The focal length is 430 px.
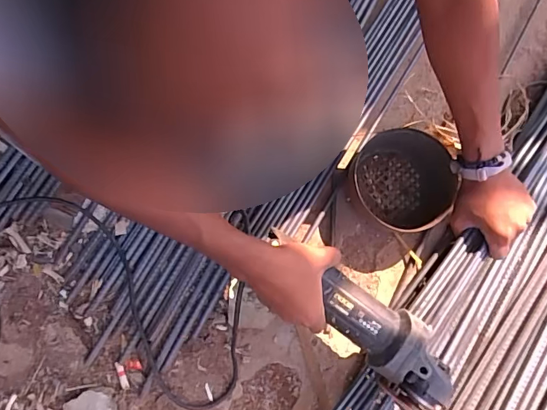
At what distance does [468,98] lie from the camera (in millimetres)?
490

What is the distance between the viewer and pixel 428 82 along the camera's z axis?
2.247 feet

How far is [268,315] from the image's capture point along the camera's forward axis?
59.1cm

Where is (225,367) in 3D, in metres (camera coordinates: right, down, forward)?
(-0.064, 0.218, 0.583)

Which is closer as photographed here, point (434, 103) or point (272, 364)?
point (272, 364)

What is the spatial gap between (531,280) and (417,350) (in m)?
0.253

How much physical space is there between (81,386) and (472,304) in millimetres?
536

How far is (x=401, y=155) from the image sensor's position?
64.6 centimetres

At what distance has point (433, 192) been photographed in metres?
0.637

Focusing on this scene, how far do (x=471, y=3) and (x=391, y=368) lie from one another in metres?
0.382

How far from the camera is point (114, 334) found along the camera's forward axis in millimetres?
580

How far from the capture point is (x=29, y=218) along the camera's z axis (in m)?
0.600

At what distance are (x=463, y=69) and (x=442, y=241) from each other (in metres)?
0.249

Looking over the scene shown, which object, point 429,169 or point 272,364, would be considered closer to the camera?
point 272,364

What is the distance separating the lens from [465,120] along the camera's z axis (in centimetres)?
51.0

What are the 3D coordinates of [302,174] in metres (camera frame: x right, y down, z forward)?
(0.041, -0.044, 0.621)

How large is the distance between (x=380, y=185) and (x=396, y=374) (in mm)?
271

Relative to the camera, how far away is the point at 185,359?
58.0 cm

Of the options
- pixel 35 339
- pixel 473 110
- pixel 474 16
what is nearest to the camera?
pixel 474 16

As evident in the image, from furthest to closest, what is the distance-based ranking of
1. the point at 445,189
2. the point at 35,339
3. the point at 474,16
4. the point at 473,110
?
1. the point at 445,189
2. the point at 35,339
3. the point at 473,110
4. the point at 474,16

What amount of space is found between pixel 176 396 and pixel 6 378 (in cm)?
22.1

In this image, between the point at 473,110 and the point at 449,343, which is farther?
the point at 449,343

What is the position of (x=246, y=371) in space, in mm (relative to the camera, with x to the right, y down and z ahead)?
(-37, 223, 582)
